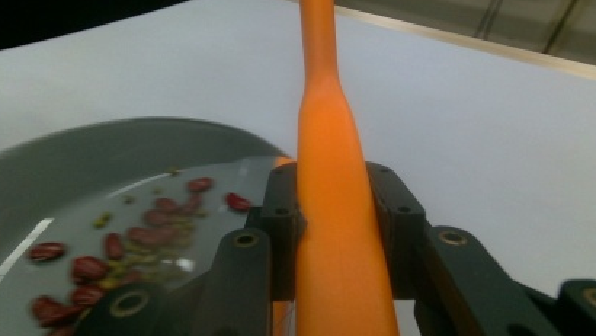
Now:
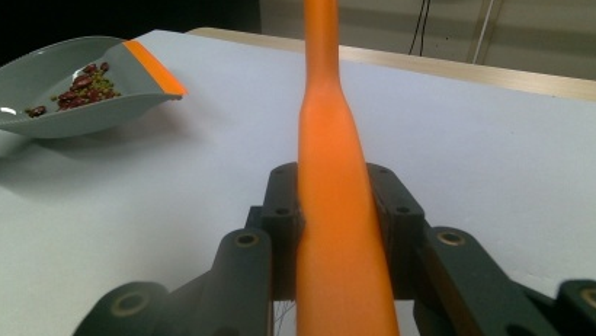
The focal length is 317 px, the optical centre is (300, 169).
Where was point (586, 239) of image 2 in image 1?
out of view
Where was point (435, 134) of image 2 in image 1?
out of view
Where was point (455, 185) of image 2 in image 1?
out of view
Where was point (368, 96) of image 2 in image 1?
[520, 98]
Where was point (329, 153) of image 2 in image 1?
moved
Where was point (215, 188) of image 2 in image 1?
hidden
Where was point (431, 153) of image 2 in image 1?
out of view
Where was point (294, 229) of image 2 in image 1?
on the gripper
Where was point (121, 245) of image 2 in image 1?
hidden
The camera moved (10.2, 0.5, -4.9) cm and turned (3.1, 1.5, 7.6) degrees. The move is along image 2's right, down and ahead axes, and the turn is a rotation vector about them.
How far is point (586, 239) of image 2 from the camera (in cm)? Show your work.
In image 1: out of view, so can't triangulate
Estimated depth ~ 17.9 cm
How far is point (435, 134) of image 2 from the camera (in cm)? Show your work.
In image 1: out of view, so can't triangulate
Estimated depth ~ 26.5 cm
